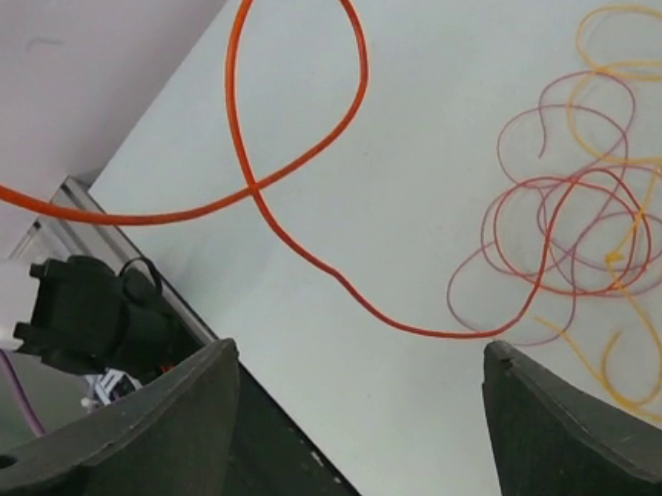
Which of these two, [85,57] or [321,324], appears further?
[85,57]

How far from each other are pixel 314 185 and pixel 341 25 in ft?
0.594

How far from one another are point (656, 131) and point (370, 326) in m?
0.254

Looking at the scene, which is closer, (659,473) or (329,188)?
(659,473)

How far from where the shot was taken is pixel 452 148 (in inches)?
19.73

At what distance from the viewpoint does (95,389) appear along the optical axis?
24.23 inches

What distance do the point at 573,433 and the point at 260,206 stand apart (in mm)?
519

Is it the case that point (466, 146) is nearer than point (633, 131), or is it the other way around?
point (633, 131)

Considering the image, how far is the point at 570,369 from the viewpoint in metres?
0.388

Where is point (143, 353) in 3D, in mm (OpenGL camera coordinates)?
(-164, -94, -531)

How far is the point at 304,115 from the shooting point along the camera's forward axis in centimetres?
60.5

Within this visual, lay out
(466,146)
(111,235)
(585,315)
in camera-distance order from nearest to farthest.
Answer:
(585,315), (466,146), (111,235)

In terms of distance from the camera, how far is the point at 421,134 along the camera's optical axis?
522 millimetres

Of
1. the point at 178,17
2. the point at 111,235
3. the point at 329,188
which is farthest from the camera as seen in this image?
the point at 178,17

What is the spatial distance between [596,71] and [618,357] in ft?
0.730

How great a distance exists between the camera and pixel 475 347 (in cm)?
42.8

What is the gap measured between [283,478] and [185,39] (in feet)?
1.846

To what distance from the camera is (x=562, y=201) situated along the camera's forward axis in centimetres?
43.4

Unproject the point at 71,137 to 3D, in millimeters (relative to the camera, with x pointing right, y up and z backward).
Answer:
(-315, 134, -756)

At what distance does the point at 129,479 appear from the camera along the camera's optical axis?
0.082 m

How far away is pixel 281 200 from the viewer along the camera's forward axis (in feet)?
1.903

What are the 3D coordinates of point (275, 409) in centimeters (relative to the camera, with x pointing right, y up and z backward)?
(-4.6, -13.5, -49.8)

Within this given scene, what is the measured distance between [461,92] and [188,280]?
31.5 centimetres
